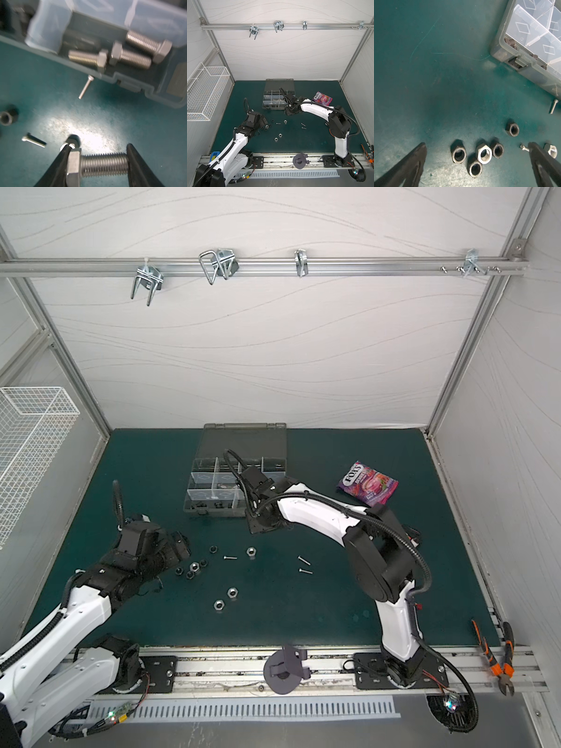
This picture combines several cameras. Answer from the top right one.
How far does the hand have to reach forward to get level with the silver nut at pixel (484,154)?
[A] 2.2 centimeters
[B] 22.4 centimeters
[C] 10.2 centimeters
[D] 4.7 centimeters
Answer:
D
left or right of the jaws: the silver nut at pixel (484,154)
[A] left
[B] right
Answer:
B
